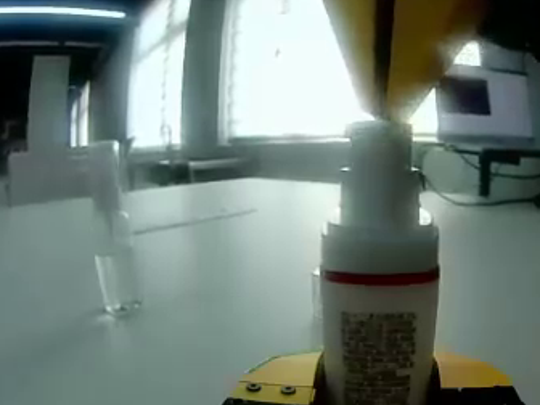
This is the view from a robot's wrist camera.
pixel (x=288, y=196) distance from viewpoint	0.78 m
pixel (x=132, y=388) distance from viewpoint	0.15 m
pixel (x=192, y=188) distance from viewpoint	1.08 m
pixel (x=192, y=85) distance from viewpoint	2.64 m
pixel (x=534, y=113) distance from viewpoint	0.78 m
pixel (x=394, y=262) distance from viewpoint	0.07 m
